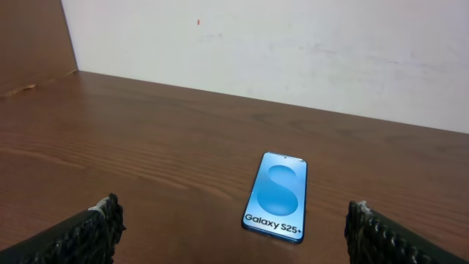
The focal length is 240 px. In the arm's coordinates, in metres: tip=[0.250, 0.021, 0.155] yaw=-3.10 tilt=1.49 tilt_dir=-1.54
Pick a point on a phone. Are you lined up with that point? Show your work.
Phone: pixel (276, 197)
Where the gripper would land if it went straight down: below the image
Offset right in the image ~ 0.071 m
Offset up in the image ~ 0.166 m
Image right, in the arm's axes = (cos(yaw), sin(yaw)) = (cos(-3.10), sin(-3.10)) = (-0.999, -0.042)
Image up, in the arm's axes = (-sin(yaw), cos(yaw)) = (0.042, -0.999)
Move = offset right * image right + offset up * image up = 0.071 * (-0.999, -0.042) + 0.166 * (0.042, -0.999) = (-0.064, -0.169) m
New position = tip + move = (0.250, 0.021) + (-0.064, -0.169) = (0.186, -0.148) m
Distance to move = sqrt((-0.064)**2 + (-0.169)**2) = 0.181 m
Lined up (within 0.02 m)? 0.181 >= 0.02, so no
